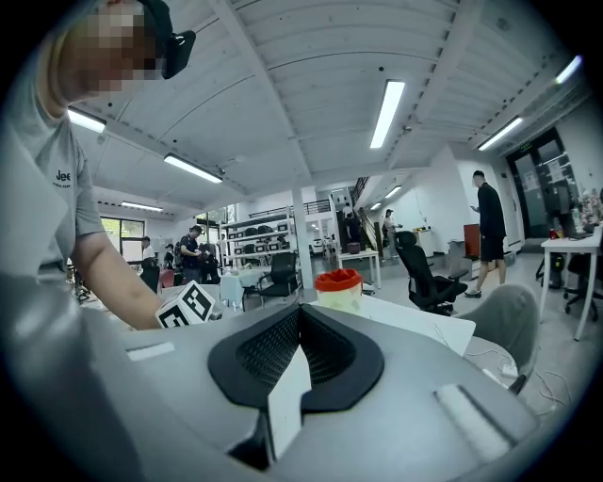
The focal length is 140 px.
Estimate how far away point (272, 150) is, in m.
2.434
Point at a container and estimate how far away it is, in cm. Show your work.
Pixel: (340, 288)
Edge pixels: (317, 291), (361, 291)
Span in pixels = 361 - 317 = 44 px
Real span ≈ 16.4 cm
Distance from the camera = focal length * real span / span in pixels = 140 * 16.4 / 44 = 52.2 cm
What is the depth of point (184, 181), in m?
2.689
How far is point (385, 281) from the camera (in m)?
2.831
